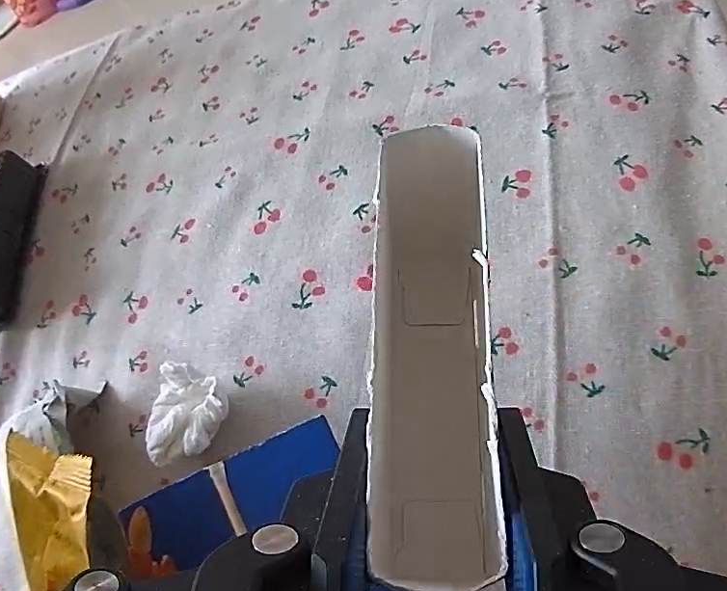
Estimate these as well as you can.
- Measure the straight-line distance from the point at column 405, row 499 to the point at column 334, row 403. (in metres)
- 0.125 m
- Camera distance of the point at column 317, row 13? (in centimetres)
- 32.2 cm
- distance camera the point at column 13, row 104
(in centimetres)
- 40.5 cm
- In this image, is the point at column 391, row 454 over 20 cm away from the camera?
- no
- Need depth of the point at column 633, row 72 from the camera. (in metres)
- 0.236 m
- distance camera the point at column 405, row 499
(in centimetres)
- 9.0 cm
